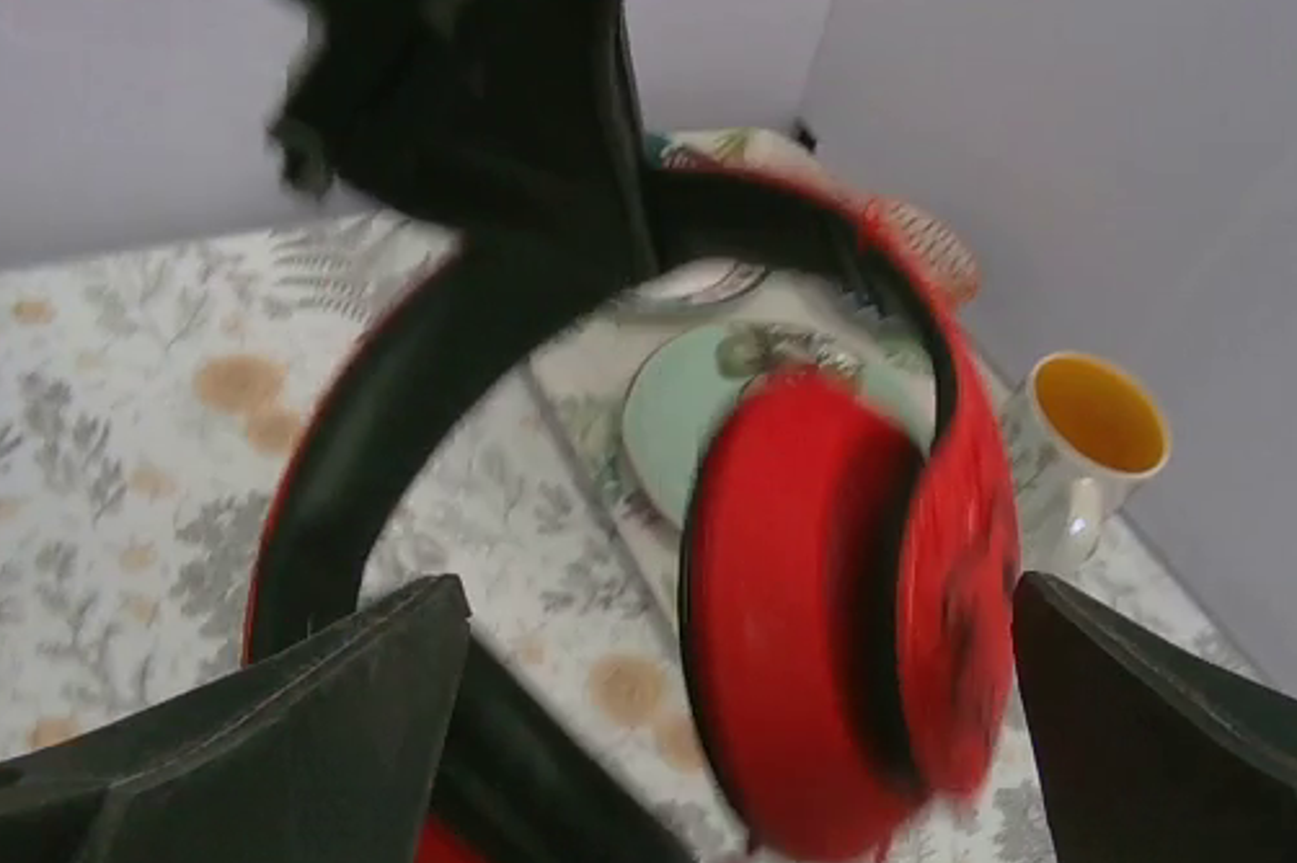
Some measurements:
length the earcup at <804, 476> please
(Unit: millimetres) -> Best guess, 70 millimetres.
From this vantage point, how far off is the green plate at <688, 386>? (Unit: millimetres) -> Estimated at 629 millimetres.
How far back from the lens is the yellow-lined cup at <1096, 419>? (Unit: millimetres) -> Roughly 593 millimetres from the viewpoint.
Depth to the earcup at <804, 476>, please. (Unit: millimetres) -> The depth is 143 millimetres.
